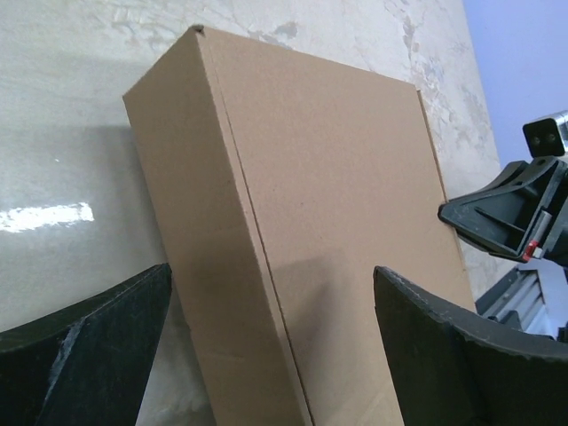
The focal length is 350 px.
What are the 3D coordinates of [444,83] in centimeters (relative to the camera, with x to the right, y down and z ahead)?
(24.1, -20.6, 53.6)

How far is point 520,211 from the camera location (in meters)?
0.317

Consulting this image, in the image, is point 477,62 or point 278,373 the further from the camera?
point 477,62

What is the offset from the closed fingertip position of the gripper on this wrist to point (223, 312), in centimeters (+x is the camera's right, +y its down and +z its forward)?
(-2.1, 1.8, 0.1)

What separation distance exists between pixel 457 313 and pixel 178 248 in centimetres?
11.9

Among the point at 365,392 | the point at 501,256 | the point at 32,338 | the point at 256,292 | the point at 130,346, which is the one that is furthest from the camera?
the point at 501,256

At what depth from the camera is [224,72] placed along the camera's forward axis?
13.7 centimetres

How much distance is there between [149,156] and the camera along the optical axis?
16.1cm

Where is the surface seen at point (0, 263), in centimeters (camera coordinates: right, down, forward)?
(-12.6, 2.1, 14.9)

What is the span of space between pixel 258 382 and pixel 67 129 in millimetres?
155

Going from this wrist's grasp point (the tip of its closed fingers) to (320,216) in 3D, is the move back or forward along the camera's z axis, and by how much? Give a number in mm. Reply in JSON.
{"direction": "forward", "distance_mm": 20}

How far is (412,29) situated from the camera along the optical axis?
0.488 meters

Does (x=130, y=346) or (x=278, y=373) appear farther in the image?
(x=278, y=373)

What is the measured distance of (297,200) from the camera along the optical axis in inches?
6.21

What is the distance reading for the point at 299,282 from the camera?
5.83 inches

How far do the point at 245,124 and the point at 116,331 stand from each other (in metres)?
0.088

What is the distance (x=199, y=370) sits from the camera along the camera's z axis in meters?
0.201

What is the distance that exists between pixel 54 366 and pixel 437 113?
1.758 ft

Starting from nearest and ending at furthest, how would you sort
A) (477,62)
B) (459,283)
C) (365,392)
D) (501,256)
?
(365,392), (459,283), (501,256), (477,62)

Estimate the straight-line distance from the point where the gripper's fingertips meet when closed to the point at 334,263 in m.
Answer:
0.037

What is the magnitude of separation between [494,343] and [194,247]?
119 mm

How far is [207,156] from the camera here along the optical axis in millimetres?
137

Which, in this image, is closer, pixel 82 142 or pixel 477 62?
pixel 82 142

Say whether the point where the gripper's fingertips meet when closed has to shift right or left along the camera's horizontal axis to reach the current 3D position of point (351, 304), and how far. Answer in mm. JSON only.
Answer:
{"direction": "right", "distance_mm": 39}

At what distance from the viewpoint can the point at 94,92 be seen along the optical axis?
186mm

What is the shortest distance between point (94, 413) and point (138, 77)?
0.181 meters

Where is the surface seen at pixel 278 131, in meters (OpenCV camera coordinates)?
(-0.005, -0.038, 0.156)
